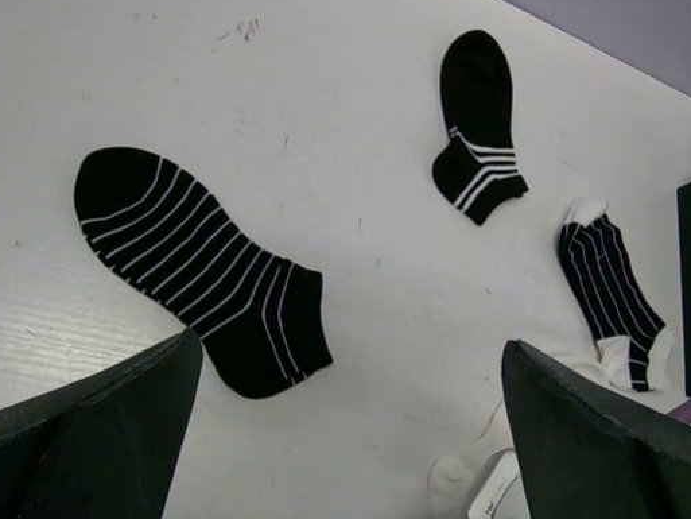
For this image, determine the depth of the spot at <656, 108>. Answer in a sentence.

The camera is separated from the spot at <656, 108> by 617 millimeters.

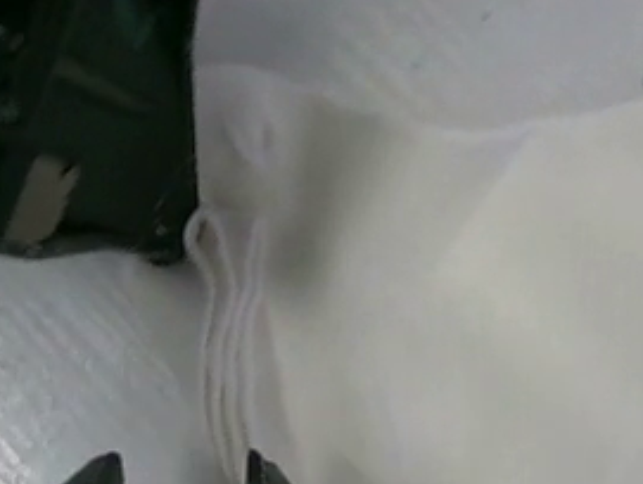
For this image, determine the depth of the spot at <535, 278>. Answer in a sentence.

The camera is separated from the spot at <535, 278> by 189 millimeters.

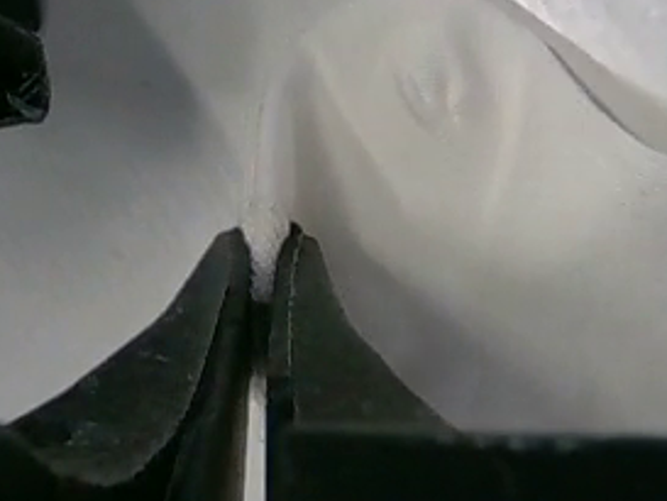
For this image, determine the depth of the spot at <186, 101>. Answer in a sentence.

The camera is separated from the spot at <186, 101> by 173 millimeters.

